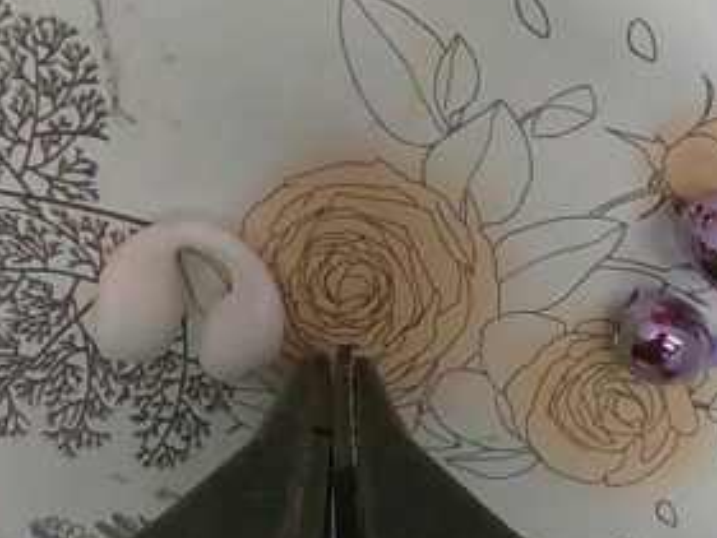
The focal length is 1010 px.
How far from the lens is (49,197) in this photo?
0.155 m

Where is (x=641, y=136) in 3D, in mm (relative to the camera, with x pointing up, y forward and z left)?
(19, 142, -40)

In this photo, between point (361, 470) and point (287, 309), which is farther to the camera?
point (287, 309)

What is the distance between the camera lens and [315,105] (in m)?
0.146

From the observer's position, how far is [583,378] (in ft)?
0.498

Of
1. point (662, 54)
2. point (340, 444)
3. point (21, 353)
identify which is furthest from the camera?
point (21, 353)

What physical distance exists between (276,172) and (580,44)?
0.047 meters

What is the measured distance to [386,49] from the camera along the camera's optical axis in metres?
0.143

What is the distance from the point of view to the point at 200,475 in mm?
164

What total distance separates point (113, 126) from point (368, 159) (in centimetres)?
3.9

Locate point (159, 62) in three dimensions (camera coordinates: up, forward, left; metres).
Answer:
(0.031, 0.147, 0.029)

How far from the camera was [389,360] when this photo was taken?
15.5 cm

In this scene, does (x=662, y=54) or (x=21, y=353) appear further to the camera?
(x=21, y=353)

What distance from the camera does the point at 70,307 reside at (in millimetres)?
159

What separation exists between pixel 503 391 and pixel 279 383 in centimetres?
3.5

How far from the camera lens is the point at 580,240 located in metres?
0.146

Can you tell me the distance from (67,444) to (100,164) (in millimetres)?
48

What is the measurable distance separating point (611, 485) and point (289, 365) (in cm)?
5.3

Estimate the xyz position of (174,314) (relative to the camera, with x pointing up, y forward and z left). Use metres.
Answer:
(-0.007, 0.151, 0.028)

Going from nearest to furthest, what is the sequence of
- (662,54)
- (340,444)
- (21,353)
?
(340,444) < (662,54) < (21,353)

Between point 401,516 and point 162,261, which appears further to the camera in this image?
point 162,261

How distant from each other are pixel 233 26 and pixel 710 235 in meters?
0.072

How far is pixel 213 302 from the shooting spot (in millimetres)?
154
